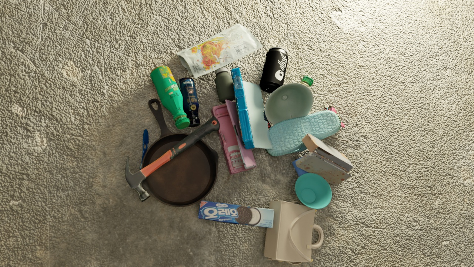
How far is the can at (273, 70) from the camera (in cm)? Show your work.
Edge pixels: (279, 47), (269, 93)
Physical size ≈ 16.3 cm
Size in the image = √((279 - 269)² + (93 - 47)²) = 47 px
Focal length ≈ 340 px
Distance from the camera = focal length · physical size / size in the image = 340 · 16.3 / 47 = 117.9 cm
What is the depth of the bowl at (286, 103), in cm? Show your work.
Edge pixels: (265, 109), (312, 95)
Physical size ≈ 17.0 cm
Size in the image = √((312 - 265)² + (109 - 95)²) = 49 px
Distance from the camera = focal length · physical size / size in the image = 340 · 17.0 / 49 = 118.0 cm
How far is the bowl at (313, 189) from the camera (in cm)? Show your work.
Edge pixels: (295, 191), (331, 191)
Physical size ≈ 11.7 cm
Size in the image = 331 - 295 = 36 px
Distance from the camera = focal length · physical size / size in the image = 340 · 11.7 / 36 = 110.5 cm
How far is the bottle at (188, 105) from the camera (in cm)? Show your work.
Edge pixels: (186, 77), (194, 126)
Physical size ≈ 16.2 cm
Size in the image = √((194 - 186)² + (126 - 77)²) = 50 px
Distance from the camera = focal length · physical size / size in the image = 340 · 16.2 / 50 = 110.2 cm
